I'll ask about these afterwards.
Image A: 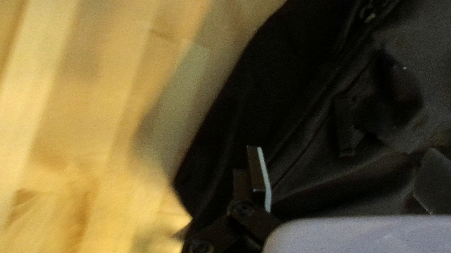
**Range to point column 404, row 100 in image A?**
27.0 centimeters

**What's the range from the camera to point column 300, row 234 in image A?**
7.6 centimeters

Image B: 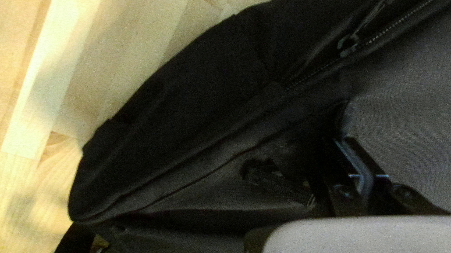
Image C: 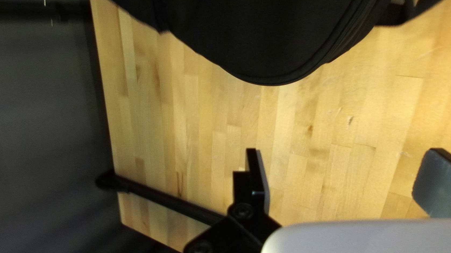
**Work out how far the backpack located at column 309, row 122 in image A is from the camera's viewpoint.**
26.6 centimeters

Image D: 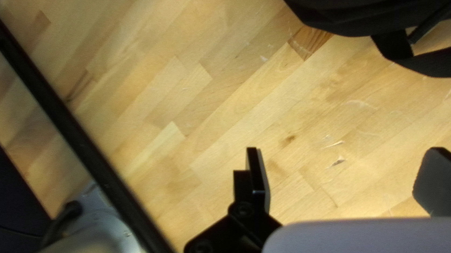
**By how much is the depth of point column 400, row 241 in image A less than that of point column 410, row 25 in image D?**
13.0 centimeters

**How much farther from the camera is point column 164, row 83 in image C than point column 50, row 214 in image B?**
26.4 centimeters

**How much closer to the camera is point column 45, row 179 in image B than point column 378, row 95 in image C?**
11.4 centimeters

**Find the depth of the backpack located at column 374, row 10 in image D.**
18.6 centimeters

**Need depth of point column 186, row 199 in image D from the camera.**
35.6 centimeters

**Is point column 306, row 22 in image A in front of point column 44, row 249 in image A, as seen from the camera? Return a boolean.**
false

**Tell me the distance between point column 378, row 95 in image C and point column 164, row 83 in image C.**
34.3 centimeters

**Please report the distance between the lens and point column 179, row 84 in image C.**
49.8 centimeters

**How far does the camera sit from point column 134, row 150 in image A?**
25.1 centimeters

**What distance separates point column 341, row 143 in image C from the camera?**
39.5 centimeters

